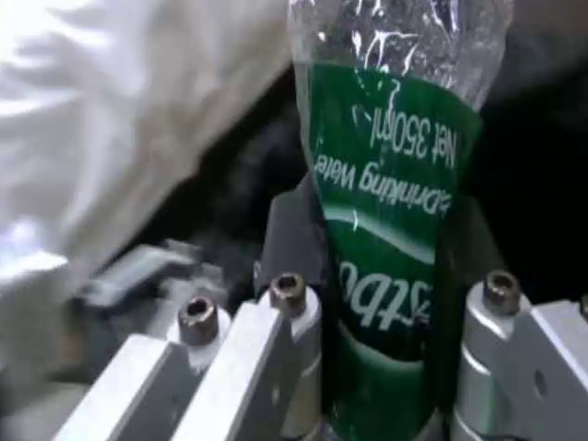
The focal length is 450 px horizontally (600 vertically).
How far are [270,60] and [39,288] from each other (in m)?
0.465

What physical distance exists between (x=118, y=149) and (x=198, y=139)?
0.101 metres

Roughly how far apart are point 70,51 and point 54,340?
395 millimetres

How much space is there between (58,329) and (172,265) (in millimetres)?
59

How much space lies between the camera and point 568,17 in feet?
2.696

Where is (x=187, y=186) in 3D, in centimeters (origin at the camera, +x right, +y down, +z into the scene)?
(-15.1, -3.7, 65.4)

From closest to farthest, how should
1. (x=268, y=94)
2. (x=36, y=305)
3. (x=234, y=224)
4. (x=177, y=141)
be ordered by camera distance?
(x=36, y=305) → (x=234, y=224) → (x=177, y=141) → (x=268, y=94)

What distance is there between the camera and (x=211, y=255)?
0.851 ft

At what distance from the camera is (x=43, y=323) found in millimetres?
205

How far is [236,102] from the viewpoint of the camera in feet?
2.027

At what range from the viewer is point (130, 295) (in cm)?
23.1

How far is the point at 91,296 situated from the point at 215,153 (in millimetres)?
443

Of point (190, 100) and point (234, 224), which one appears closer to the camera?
point (234, 224)

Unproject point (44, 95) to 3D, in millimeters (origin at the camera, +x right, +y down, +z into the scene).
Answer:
(-286, -108, 534)

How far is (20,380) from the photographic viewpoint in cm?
20.6

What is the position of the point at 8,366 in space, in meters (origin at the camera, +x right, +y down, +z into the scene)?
(-0.122, 0.047, 0.203)

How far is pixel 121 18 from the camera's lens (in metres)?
0.531

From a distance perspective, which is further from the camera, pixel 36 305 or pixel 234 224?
pixel 234 224

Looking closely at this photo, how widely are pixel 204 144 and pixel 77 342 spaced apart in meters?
0.424

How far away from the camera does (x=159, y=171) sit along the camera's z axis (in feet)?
1.964

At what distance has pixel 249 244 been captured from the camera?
0.254 metres

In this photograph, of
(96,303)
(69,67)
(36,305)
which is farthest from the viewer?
(69,67)

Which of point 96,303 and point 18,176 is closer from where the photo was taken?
point 96,303
